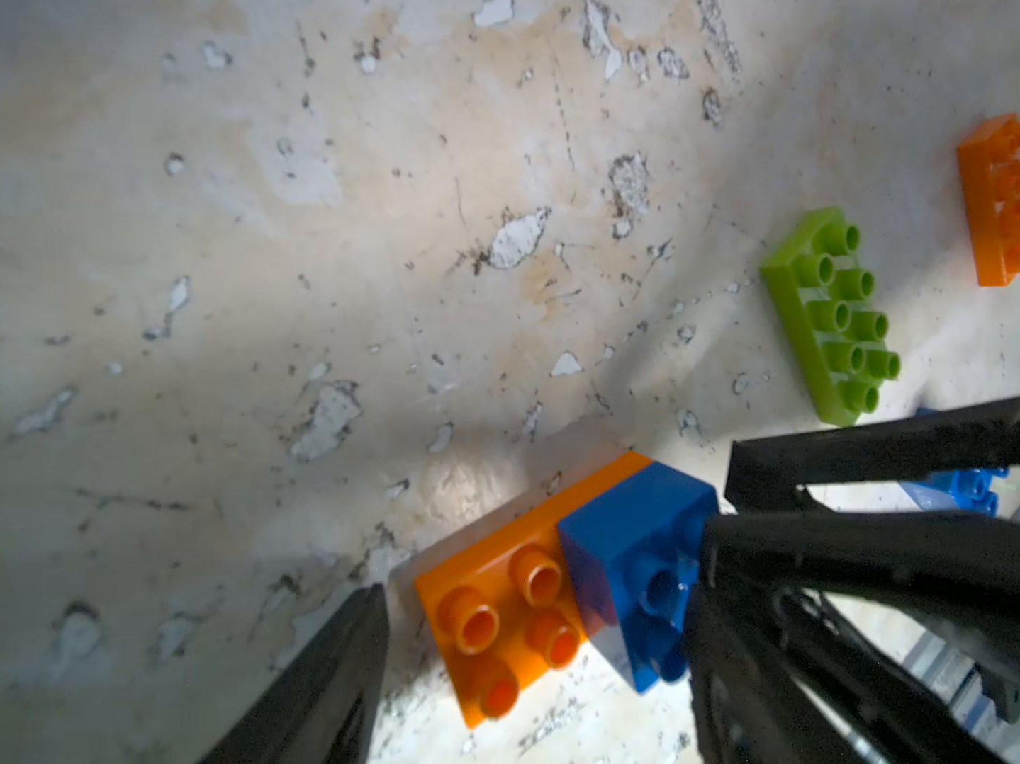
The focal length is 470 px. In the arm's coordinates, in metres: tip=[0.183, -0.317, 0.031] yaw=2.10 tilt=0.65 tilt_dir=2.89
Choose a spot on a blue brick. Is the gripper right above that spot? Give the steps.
Blue brick: at (636, 539)
Going straight down, the gripper lands at: (523, 591)
Gap right in the picture ≈ 0.019 m
Gap up in the picture ≈ 0.012 m
Picture right, in the arm's axes = (cos(yaw), sin(yaw)) = (cos(2.10), sin(2.10)) = (-0.505, 0.863)
Picture up, in the arm's axes = (-sin(yaw), cos(yaw)) = (-0.863, -0.505)
Move = gap right × picture right + gap up × picture up = 0.019 × (-0.505, 0.863) + 0.012 × (-0.863, -0.505) = (-0.020, 0.010) m
Target = tip + move = (0.183, -0.317) + (-0.020, 0.010) = (0.163, -0.307) m
Length of the move = √((-0.020)² + 0.010²) = 0.022 m
Lined up (within 0.02 m)? 0.022 ≥ 0.02, so no
